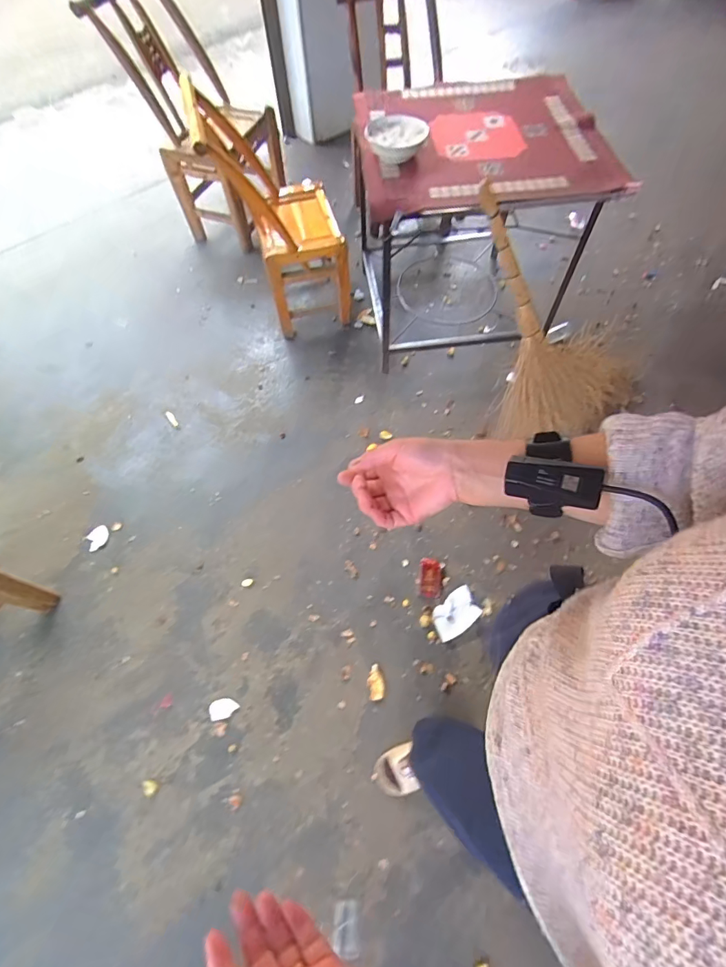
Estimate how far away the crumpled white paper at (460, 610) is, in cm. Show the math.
Opposite edges: (438, 636), (482, 608)
Physical size: about 14.7 cm
Size in the image = sqrt((482 - 438)^2 + (636 - 608)^2) = 52 px
Focal length: about 450 px
Distance from the camera = focal length * physical size / size in the image = 450 * 14.7 / 52 = 127.2 cm
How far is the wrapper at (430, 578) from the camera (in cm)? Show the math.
Opposite edges: (431, 558), (430, 599)
Physical size: about 11.8 cm
Size in the image = sqrt((431 - 430)^2 + (599 - 558)^2) = 41 px
Distance from the camera = focal length * physical size / size in the image = 450 * 11.8 / 41 = 129.5 cm
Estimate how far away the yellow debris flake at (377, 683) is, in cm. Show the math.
Opposite edges: (372, 665), (379, 702)
Physical size: about 10.0 cm
Size in the image = sqrt((379 - 372)^2 + (702 - 665)^2) = 38 px
Distance from the camera = focal length * physical size / size in the image = 450 * 10.0 / 38 = 118.4 cm
